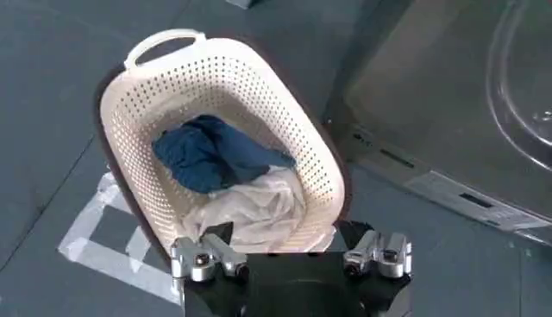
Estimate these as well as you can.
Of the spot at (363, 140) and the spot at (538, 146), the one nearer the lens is the spot at (538, 146).
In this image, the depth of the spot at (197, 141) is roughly 21.9 in.
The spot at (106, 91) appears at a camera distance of 18.2 in.
